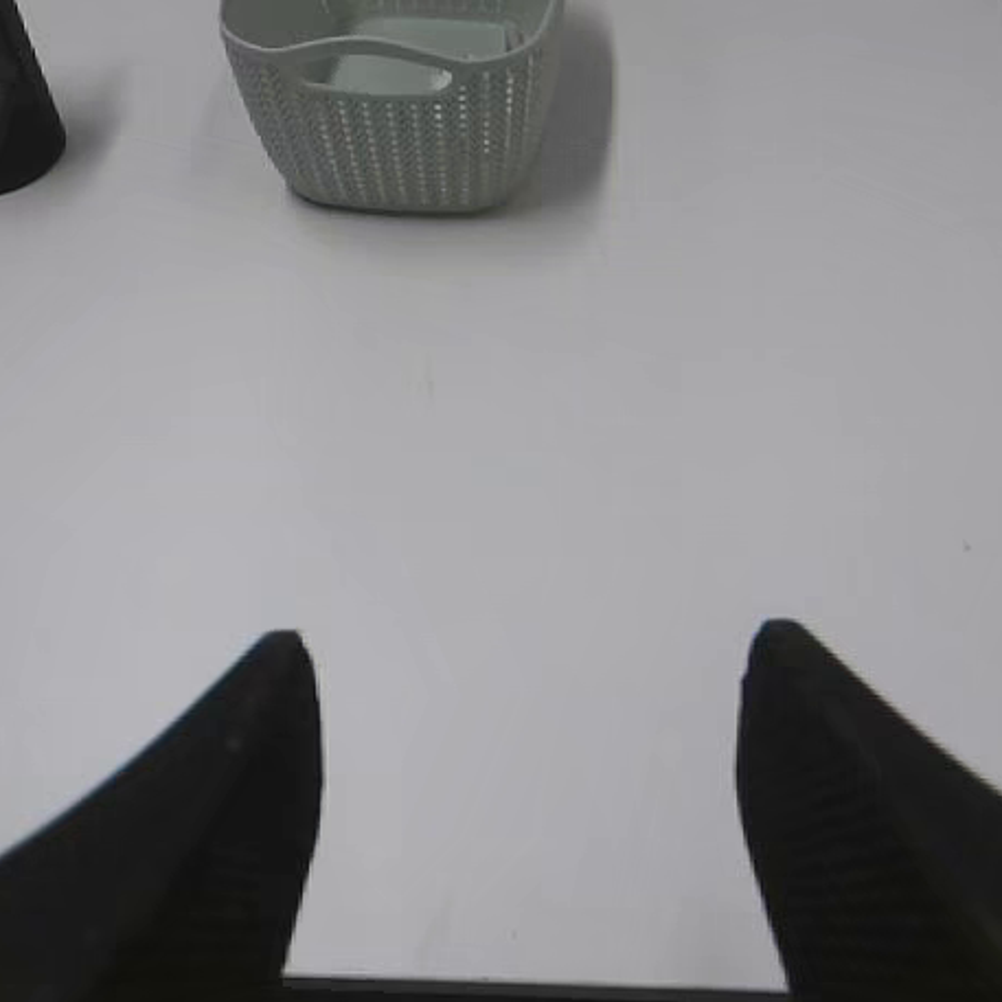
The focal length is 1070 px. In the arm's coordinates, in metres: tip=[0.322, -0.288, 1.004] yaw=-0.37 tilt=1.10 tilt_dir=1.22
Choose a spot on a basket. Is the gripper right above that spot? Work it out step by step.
Basket: pixel (389, 104)
Going straight down, the gripper lands: below the image
Error right in the image ≈ -0.061 m
Error up in the image ≈ 0.358 m
Image right, in the arm's axes = (cos(yaw), sin(yaw)) = (cos(-0.37), sin(-0.37)) = (0.932, -0.362)
Image up, in the arm's axes = (-sin(yaw), cos(yaw)) = (0.362, 0.932)
Move = error right · image right + error up · image up = -0.061 · (0.932, -0.362) + 0.358 · (0.362, 0.932) = (0.073, 0.356) m
Target = tip + move = (0.322, -0.288) + (0.073, 0.356) = (0.395, 0.068) m
Distance to move = √(0.073² + 0.356²) = 0.363 m
Lined up (within 0.02 m)? 0.363 ≥ 0.02, so no
